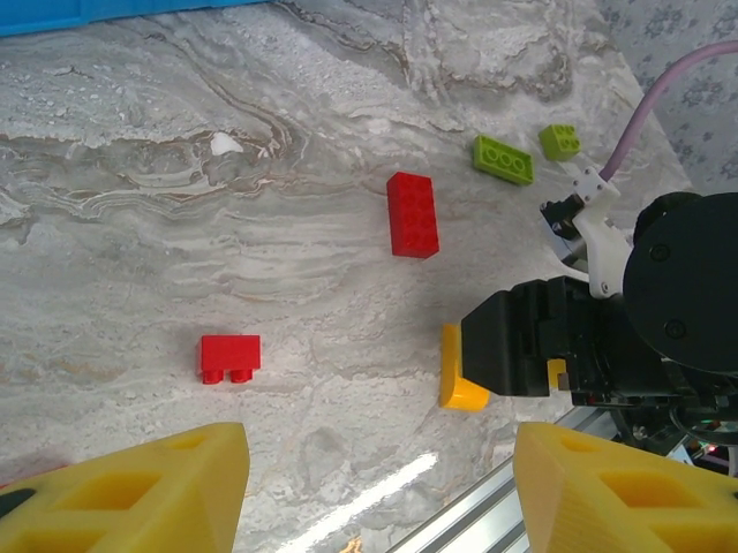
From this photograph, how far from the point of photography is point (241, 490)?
0.090 meters

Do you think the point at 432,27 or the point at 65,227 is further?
the point at 432,27

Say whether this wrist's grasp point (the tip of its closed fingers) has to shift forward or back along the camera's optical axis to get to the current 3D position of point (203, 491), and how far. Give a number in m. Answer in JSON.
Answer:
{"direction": "back", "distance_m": 0.021}

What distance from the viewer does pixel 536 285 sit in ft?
0.817

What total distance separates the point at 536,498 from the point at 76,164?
301 mm

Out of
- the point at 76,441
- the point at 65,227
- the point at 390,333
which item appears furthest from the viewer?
the point at 390,333

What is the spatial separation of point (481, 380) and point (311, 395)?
0.353 ft

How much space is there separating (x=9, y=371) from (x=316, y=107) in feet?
0.871

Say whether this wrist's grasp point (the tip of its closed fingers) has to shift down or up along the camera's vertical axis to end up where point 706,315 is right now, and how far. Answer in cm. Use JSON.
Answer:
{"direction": "up", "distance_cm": 2.3}

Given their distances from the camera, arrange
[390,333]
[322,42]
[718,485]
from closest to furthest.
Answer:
[718,485] → [390,333] → [322,42]

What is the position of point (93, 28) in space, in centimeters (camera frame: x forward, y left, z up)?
(29.7, 18.7, 16.6)

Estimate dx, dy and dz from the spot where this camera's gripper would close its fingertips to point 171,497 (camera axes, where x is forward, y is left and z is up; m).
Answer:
(-0.030, 0.030, 0.004)

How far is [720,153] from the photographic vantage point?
627mm

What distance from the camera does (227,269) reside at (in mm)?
292

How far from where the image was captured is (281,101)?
1.140 ft

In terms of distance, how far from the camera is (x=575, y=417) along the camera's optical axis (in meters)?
0.386

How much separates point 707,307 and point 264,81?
0.321 m

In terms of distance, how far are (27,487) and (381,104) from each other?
0.378 m

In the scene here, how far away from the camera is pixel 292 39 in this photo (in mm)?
369

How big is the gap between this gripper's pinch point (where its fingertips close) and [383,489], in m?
0.227

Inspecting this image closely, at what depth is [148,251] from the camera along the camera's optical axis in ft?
0.894

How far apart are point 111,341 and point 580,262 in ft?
0.905

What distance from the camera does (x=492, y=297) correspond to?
0.872ft

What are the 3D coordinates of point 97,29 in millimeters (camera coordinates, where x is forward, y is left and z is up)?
(298, 185, 165)

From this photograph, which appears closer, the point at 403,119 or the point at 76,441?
the point at 76,441

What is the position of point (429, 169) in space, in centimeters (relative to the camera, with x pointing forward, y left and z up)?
(39.5, -4.8, 9.4)

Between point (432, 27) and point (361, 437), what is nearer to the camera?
point (361, 437)
